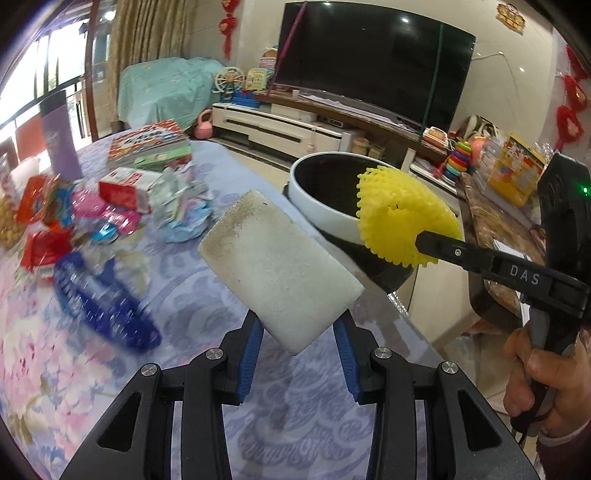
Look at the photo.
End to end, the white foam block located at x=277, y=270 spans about 7 cm.
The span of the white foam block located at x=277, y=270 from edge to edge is 4 cm.
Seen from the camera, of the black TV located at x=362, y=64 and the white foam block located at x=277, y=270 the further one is the black TV.
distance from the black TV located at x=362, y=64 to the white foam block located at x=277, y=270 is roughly 142 cm
